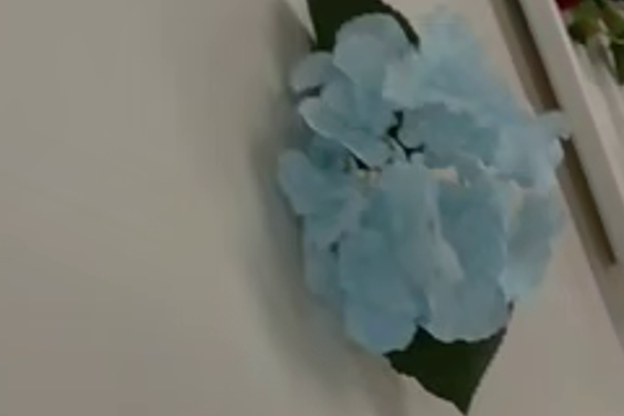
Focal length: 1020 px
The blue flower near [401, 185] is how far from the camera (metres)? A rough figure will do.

0.47 metres.

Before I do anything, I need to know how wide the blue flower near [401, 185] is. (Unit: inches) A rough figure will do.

5 inches.

